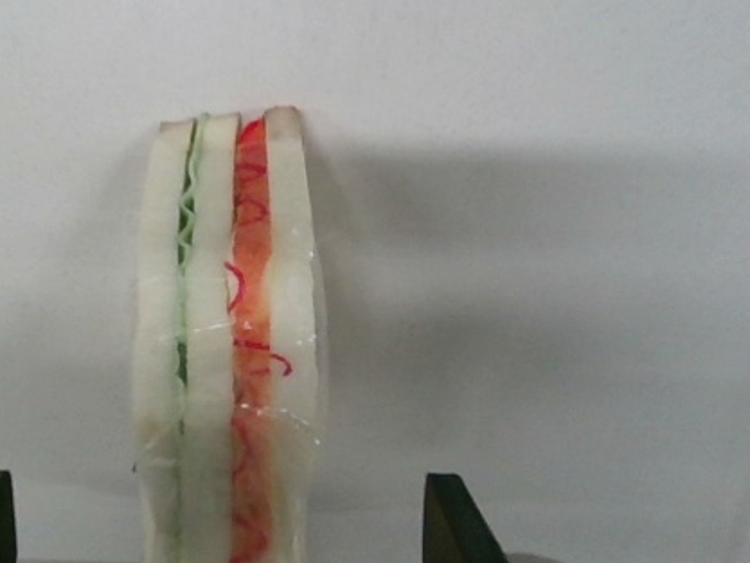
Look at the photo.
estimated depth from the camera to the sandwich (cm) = 16.3
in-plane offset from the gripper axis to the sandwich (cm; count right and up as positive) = (0.1, 2.4)
